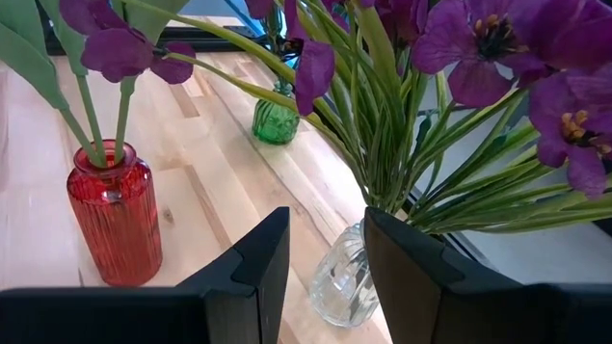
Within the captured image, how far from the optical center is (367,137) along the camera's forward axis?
0.506 ft

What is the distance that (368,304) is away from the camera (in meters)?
0.26

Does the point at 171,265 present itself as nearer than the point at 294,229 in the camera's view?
Yes

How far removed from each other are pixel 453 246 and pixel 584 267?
195.8cm

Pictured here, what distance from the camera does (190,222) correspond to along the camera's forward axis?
334 mm

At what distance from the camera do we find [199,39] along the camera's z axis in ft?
2.06

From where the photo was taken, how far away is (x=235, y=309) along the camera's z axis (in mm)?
43

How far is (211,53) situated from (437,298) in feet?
2.15

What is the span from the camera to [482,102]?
8.8cm

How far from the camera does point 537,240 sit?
179.8 cm

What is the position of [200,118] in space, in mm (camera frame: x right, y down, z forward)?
(-157, -81, 466)

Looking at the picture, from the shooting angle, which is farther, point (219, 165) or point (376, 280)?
point (219, 165)

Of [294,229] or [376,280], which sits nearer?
[376,280]

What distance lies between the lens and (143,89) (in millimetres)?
481

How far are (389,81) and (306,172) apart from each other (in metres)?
0.32

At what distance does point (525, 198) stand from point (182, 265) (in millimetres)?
279

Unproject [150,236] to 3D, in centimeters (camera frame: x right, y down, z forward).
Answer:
(-12.7, 5.3, 25.4)
